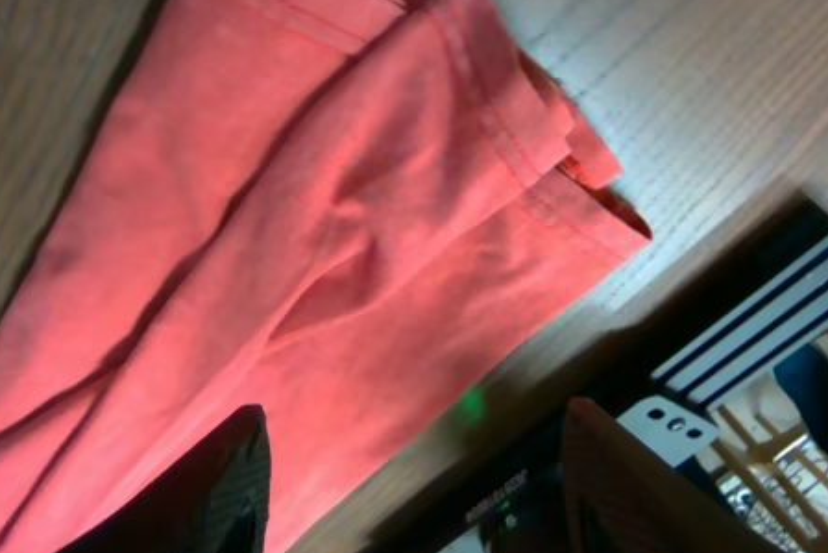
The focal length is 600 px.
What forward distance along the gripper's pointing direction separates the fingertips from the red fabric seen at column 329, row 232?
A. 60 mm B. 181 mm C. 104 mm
C. 104 mm
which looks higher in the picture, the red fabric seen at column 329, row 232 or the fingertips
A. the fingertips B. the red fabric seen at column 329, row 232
B. the red fabric seen at column 329, row 232
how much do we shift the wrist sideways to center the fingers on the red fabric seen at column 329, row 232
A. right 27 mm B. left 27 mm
B. left 27 mm
